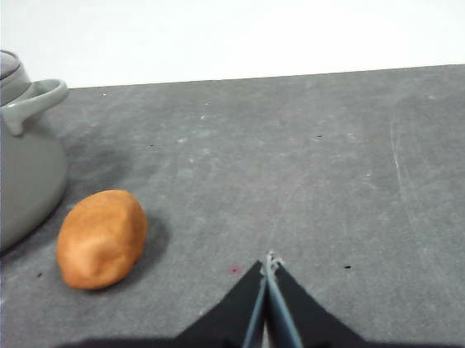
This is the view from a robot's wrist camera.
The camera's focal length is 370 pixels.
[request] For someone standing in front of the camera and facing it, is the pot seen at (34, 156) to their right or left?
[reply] right
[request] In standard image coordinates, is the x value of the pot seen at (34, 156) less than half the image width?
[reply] yes
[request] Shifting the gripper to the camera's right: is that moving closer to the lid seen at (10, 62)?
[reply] no
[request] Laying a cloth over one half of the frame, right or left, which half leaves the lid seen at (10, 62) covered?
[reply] left
